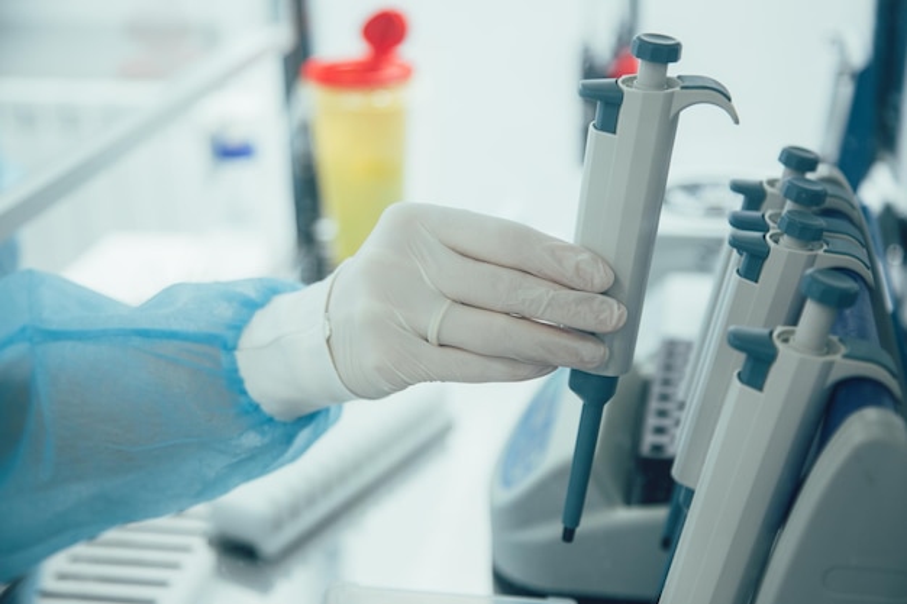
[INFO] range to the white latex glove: 686 millimetres
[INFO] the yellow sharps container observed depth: 1179 millimetres
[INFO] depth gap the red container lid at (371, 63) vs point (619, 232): 568 millimetres
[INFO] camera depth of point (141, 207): 1513 millimetres
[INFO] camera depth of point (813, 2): 1285 millimetres
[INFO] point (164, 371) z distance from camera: 763 millimetres
